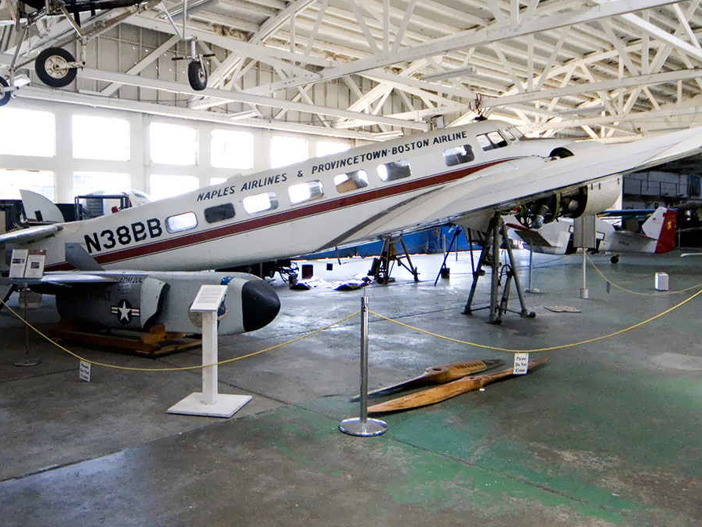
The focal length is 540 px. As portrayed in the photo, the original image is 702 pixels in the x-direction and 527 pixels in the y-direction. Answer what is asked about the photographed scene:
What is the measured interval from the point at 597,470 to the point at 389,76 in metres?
17.0

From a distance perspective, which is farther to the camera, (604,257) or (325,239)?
(604,257)

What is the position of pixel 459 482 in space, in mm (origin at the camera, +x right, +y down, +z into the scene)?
(897, 1819, 4718)

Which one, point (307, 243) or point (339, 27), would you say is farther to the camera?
point (339, 27)

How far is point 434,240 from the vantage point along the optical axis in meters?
31.3

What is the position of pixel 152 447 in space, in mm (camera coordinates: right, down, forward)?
(-1935, 1769, 5323)

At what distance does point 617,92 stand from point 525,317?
24.1 metres

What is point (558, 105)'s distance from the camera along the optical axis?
112 ft

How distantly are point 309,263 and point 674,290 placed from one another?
1339cm

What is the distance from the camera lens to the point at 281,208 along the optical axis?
10.6 m

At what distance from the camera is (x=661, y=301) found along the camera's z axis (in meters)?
15.0

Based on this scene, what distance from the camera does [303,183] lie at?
35.0 ft

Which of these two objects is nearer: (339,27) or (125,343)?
(125,343)

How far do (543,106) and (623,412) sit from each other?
29.5 metres

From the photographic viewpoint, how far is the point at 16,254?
814cm

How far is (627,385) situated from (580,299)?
8.21m

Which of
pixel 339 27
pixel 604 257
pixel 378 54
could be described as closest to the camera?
pixel 378 54

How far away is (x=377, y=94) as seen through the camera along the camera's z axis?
98.1 feet

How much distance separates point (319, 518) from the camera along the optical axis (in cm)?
407

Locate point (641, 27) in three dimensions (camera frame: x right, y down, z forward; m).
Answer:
(7.90, -6.48, 14.83)

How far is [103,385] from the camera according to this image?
7.34m

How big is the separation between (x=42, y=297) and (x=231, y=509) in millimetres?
14311

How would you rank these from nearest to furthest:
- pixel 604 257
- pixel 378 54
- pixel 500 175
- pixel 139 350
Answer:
pixel 139 350 < pixel 500 175 < pixel 378 54 < pixel 604 257
